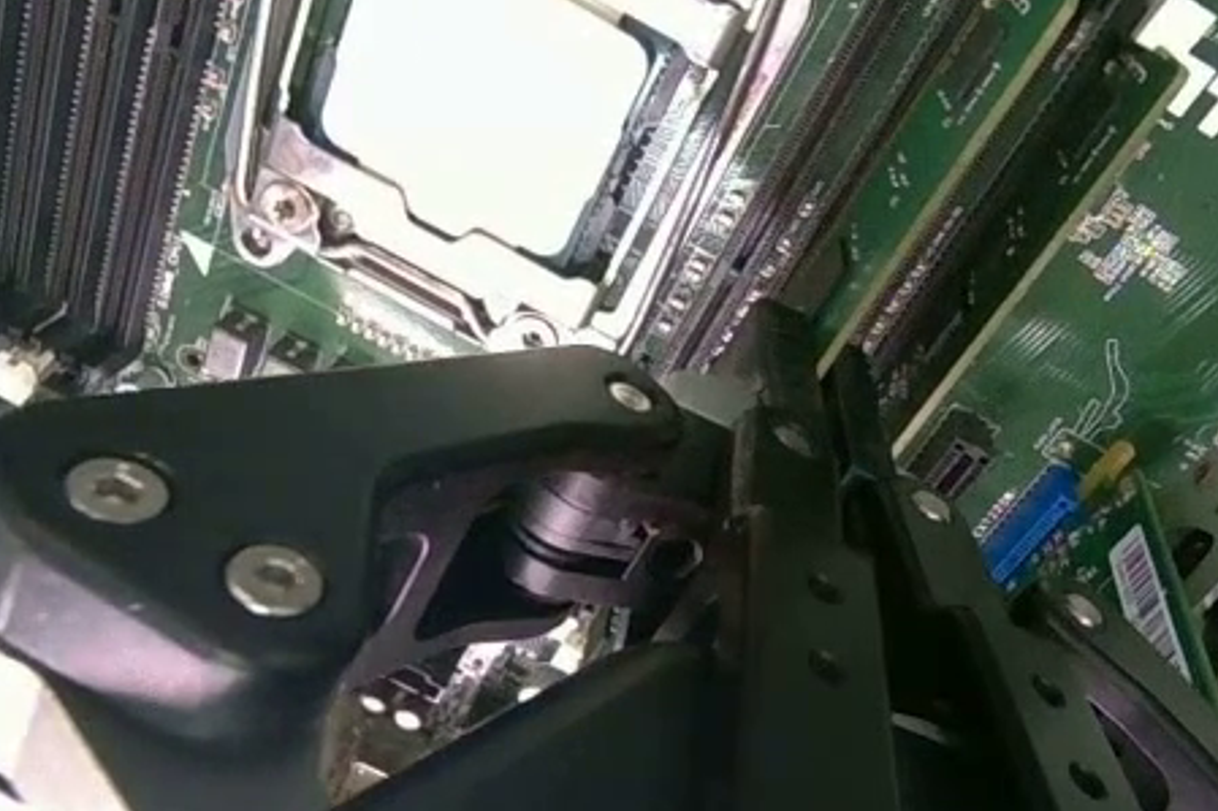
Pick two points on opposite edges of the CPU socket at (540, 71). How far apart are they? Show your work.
Actual span ≈ 7.7 cm
Opposite edges: (267, 10), (754, 119)
Span in pixels = √((754 - 267)² + (119 - 10)²) = 499 px
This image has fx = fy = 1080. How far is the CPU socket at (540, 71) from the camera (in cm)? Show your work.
Distance = focal length · actual span / span in pixels = 1080 · 7.7 / 499 = 16.7 cm
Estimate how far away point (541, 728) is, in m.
0.08
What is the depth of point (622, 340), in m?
0.18
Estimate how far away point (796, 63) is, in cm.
15.7
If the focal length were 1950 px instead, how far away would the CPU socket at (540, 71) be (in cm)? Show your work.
Distance = focal length · actual span / span in pixels = 1950 · 7.7 / 499 = 30.1 cm
